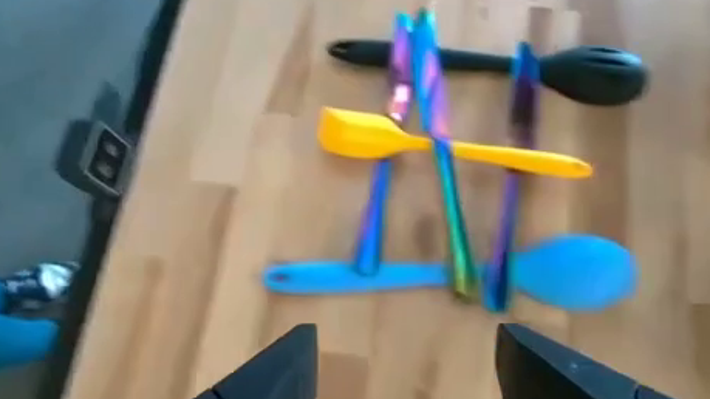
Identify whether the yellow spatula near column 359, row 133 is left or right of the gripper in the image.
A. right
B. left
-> B
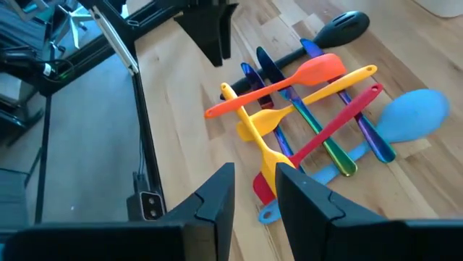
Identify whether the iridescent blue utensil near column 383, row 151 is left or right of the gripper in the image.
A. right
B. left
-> A
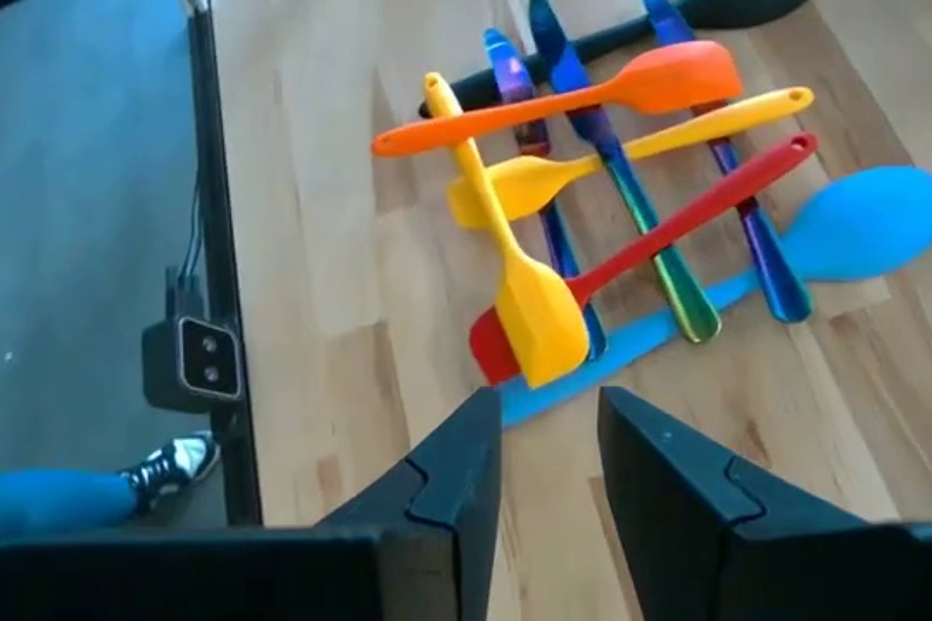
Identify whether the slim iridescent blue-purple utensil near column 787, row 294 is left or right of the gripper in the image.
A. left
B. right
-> B
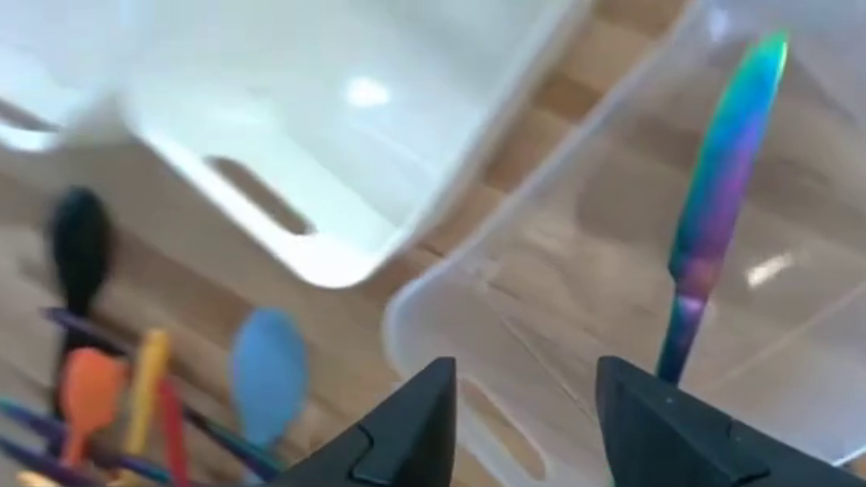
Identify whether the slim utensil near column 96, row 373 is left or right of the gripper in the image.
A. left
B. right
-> A
